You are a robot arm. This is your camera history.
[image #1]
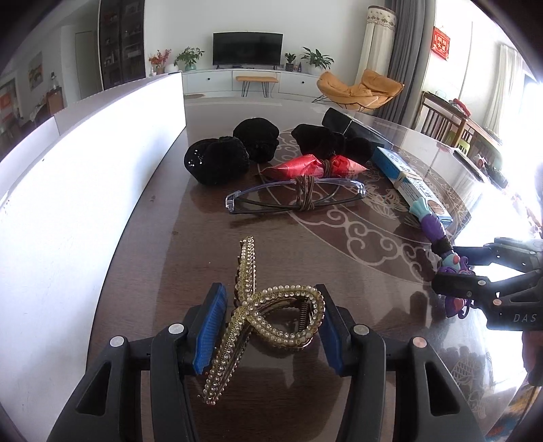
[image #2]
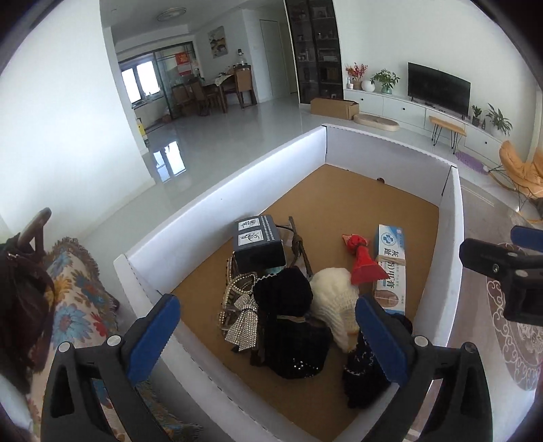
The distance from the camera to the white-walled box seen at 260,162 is 13.1 inches.
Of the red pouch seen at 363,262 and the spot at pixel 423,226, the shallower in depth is the red pouch seen at 363,262.
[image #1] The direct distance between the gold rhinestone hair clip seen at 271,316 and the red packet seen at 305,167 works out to 5.7 inches.
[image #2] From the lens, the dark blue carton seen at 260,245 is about 9.6 inches away.
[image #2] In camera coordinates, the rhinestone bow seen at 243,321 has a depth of 8.0 inches.
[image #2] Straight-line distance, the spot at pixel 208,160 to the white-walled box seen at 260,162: 73.8 inches.
